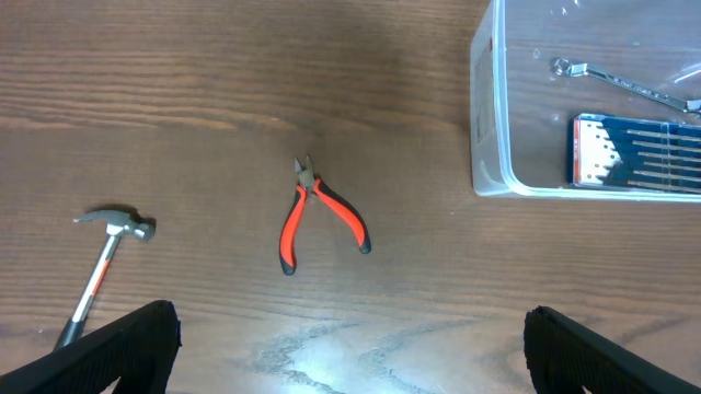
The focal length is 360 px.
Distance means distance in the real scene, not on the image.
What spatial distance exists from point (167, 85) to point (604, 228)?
1.476ft

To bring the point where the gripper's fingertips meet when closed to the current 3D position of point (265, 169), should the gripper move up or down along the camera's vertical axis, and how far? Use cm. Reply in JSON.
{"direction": "up", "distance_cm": 6.1}

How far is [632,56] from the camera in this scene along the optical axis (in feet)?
1.192

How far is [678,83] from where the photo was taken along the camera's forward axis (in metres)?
0.361

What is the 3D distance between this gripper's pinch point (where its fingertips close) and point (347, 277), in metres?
0.238

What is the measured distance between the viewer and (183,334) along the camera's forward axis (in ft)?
1.051

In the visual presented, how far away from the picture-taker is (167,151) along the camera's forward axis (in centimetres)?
34.2

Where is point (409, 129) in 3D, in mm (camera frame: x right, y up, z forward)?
(55, 66, 350)

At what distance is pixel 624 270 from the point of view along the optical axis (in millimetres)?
335

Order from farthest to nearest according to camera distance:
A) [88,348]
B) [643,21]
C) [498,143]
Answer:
[643,21], [498,143], [88,348]

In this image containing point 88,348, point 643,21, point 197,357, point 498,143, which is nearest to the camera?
point 88,348

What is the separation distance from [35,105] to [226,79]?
0.188 meters

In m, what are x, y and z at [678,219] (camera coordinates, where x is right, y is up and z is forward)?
(0.317, -0.022, 0.343)

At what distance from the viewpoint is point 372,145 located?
13.66 inches

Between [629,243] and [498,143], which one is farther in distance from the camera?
[629,243]

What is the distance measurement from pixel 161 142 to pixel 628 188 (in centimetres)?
44.9

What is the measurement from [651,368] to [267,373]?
31.3 cm

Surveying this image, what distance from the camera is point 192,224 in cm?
33.3

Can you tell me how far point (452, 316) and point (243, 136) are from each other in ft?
0.858

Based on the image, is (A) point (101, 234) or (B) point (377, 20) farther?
(B) point (377, 20)

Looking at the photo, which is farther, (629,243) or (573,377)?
(629,243)

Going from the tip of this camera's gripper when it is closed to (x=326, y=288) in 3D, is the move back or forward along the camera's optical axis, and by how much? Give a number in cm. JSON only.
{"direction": "forward", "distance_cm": 23.3}

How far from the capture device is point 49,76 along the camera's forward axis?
350mm

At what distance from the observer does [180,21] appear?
360 millimetres

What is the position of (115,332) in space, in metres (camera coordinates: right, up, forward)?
(-0.049, -0.028, 0.073)

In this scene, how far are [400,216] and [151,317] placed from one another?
27.1 centimetres

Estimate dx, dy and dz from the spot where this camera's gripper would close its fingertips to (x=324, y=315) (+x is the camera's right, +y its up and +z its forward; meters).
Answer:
(-0.025, -0.075, 0.229)
